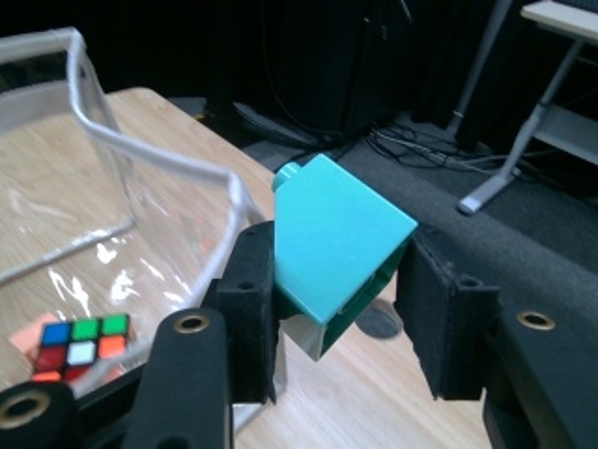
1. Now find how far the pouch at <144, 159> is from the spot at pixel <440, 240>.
About 15.7 cm.
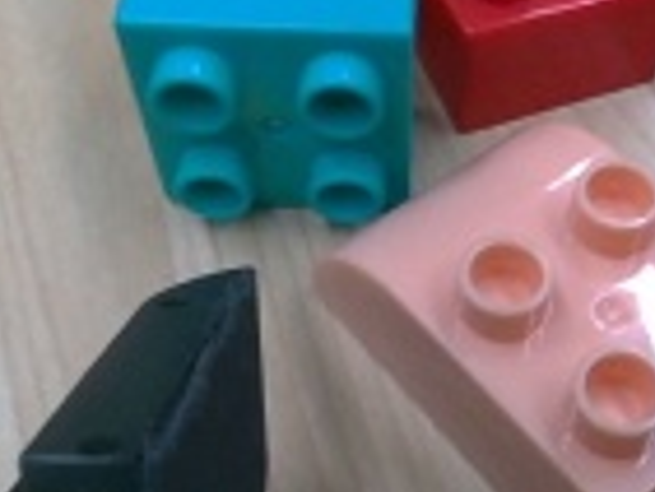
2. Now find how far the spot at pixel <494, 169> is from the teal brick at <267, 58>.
About 2.9 cm.
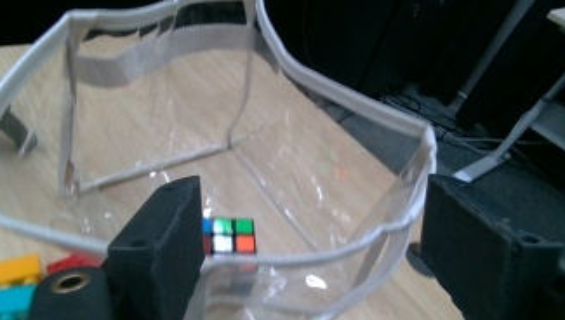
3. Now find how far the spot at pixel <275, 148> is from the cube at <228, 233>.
About 20.7 cm.
